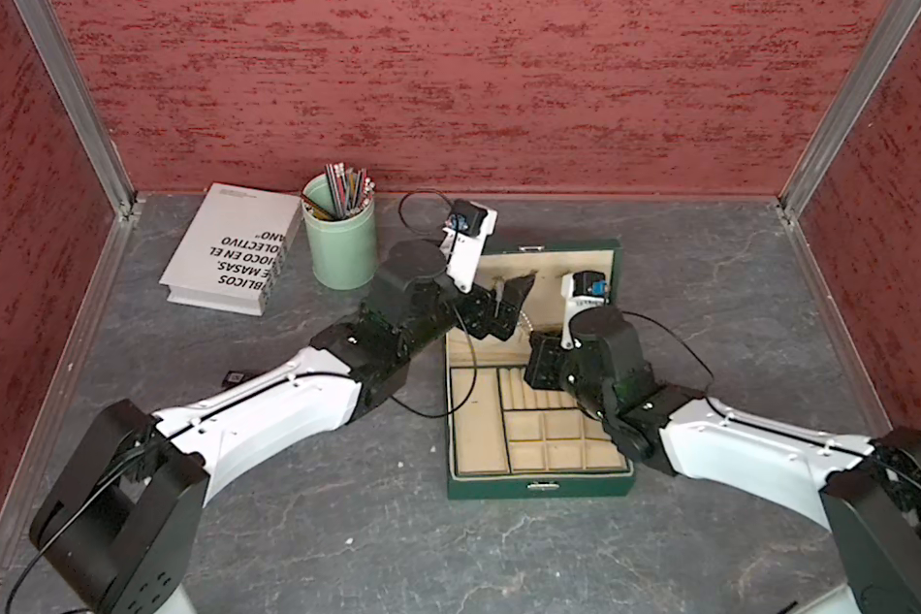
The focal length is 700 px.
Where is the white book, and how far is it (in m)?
(230, 255), 1.093 m
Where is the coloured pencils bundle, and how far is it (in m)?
(349, 190), 1.042 m
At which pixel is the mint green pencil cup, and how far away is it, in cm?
(352, 257), 104.0 cm
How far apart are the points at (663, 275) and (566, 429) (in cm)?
36.1
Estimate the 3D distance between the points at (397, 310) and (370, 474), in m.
0.367
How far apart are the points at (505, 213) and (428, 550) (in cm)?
58.2
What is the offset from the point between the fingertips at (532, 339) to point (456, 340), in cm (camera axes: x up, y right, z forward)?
-0.7, -9.9, 4.2
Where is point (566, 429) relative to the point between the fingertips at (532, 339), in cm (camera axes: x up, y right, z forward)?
-11.5, 4.2, -1.3
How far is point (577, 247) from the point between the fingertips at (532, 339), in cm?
13.4
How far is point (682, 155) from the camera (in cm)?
119.6
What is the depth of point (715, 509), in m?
0.892
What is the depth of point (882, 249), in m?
1.042
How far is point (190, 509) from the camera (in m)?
0.457
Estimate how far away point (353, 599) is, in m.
0.822
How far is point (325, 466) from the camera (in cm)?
92.8
